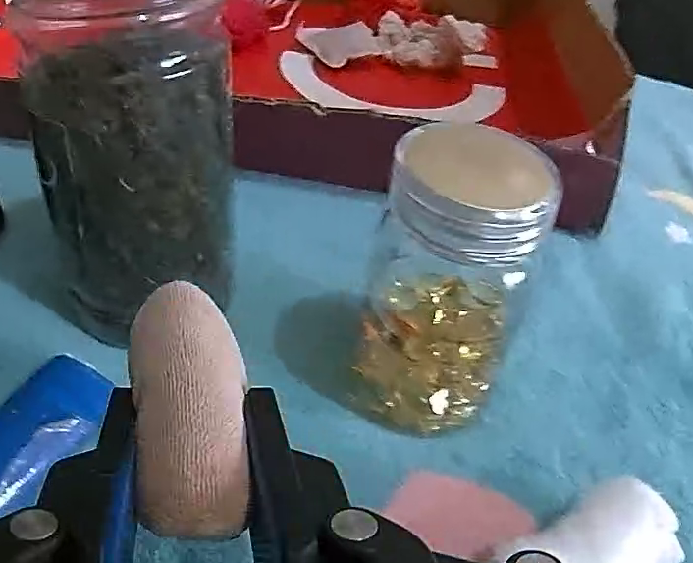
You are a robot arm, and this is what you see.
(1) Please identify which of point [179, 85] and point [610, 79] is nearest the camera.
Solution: Point [179, 85].
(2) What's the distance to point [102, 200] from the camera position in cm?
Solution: 14.5 cm.
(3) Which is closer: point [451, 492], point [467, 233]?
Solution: Point [467, 233].
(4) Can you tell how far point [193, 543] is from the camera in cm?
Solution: 13.9 cm.
